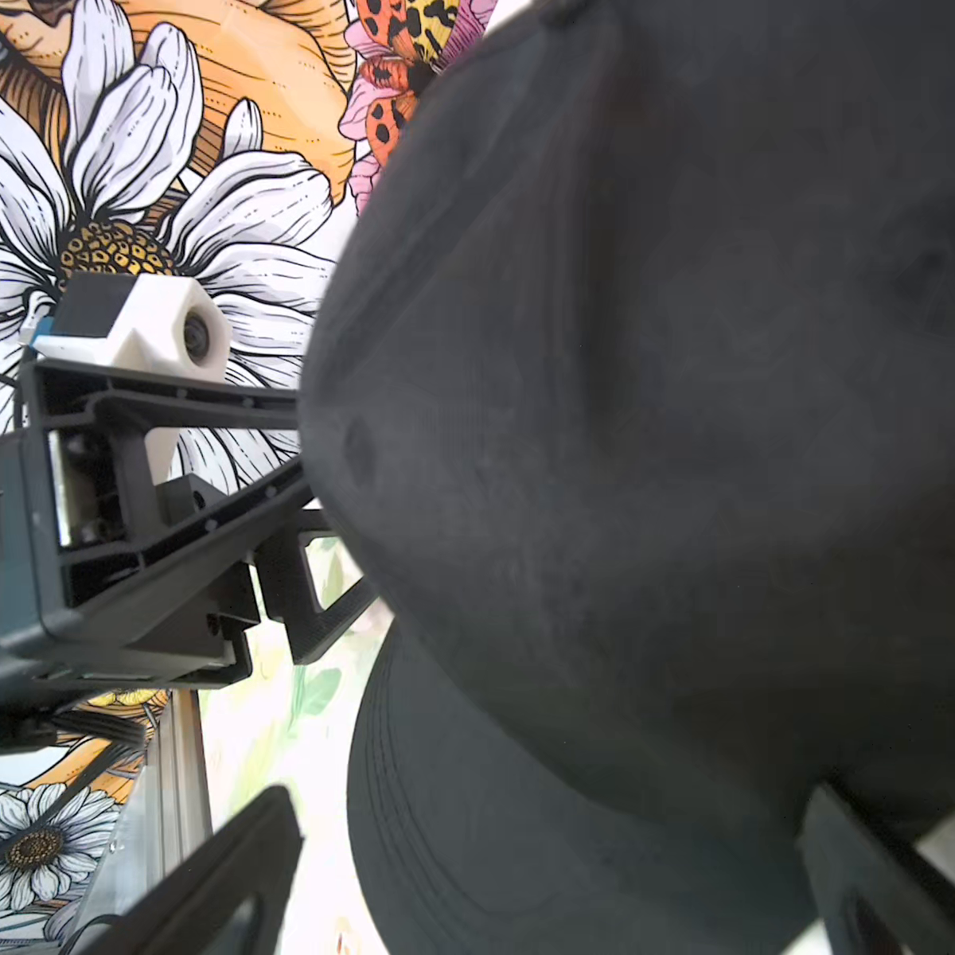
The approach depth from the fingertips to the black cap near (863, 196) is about 0.9 in.
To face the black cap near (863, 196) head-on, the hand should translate 1.7 in right and 3.5 in up.
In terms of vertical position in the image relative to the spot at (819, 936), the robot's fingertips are further up.
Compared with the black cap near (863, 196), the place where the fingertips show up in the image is lower.
